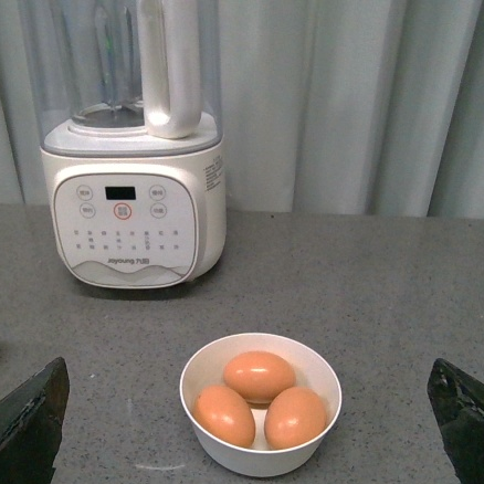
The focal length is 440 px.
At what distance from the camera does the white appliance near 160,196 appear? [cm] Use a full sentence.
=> The depth of the white appliance near 160,196 is 43.2 cm.
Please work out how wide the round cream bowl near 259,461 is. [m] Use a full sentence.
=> The true width of the round cream bowl near 259,461 is 0.116 m.
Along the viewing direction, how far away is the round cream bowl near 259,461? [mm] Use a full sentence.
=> In camera coordinates, the round cream bowl near 259,461 has a depth of 290 mm.
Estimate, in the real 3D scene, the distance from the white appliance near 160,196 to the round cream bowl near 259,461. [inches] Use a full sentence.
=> The segment joining the white appliance near 160,196 and the round cream bowl near 259,461 has a length of 10.1 in.
